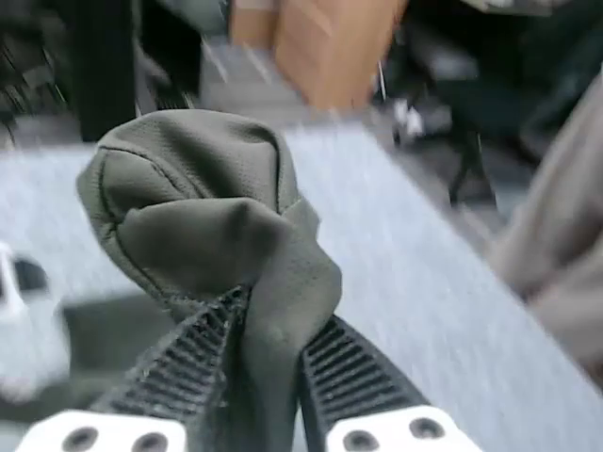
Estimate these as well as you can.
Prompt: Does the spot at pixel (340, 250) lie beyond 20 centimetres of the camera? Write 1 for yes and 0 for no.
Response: 1

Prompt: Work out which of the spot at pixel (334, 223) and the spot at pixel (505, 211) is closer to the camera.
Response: spot at pixel (334, 223)

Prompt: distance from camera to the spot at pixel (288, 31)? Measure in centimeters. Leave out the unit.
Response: 205

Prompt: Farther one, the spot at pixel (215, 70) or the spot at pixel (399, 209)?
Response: spot at pixel (215, 70)

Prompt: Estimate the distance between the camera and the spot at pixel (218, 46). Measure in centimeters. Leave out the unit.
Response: 220

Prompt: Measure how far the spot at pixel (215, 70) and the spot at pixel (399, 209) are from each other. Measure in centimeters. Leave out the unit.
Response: 175

